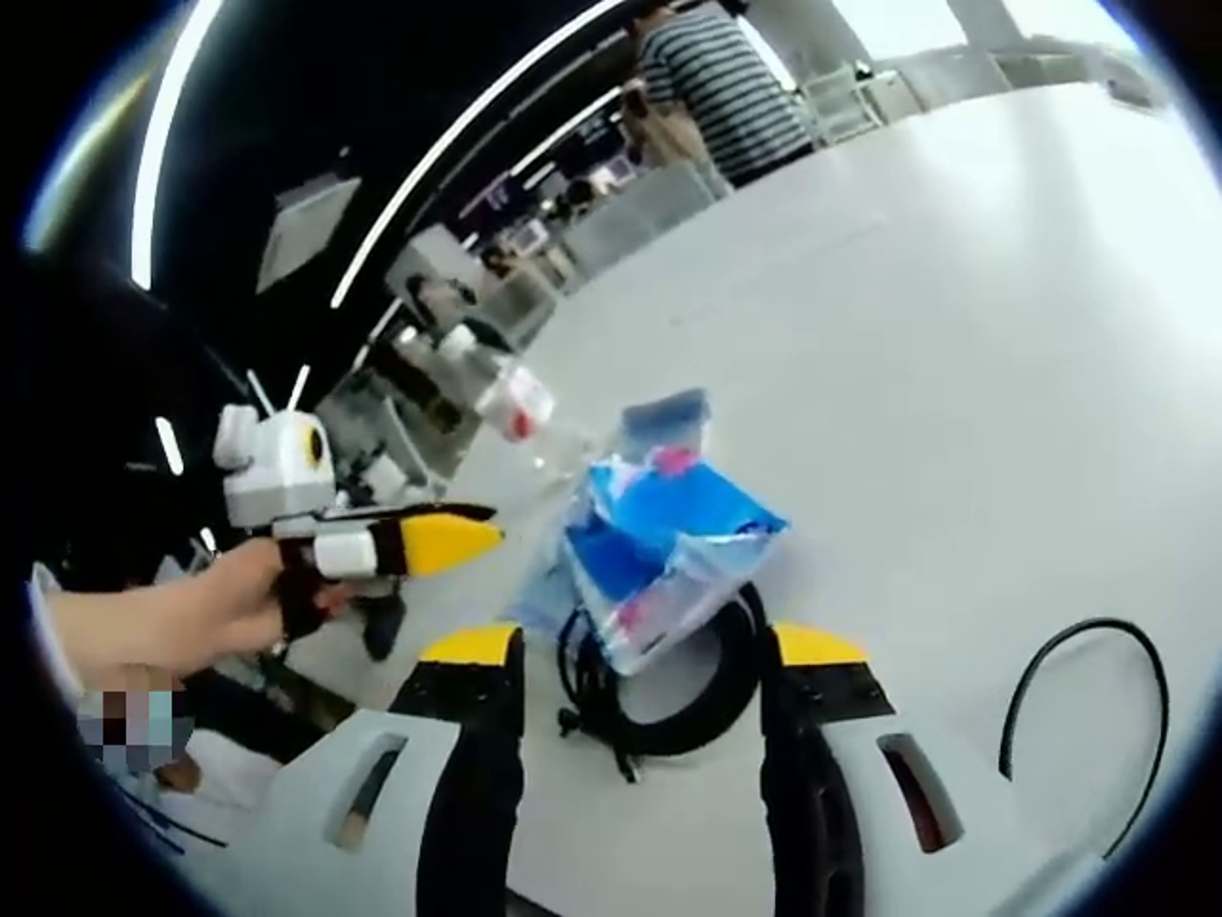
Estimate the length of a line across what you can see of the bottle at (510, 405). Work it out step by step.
Physical span: about 5.6 cm
Edge pixels: (492, 424), (537, 380)
Span in pixels = sqrt((537 - 492)^2 + (424 - 380)^2) = 63 px
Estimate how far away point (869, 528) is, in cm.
17.3
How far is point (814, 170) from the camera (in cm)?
61.3
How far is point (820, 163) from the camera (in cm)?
63.2
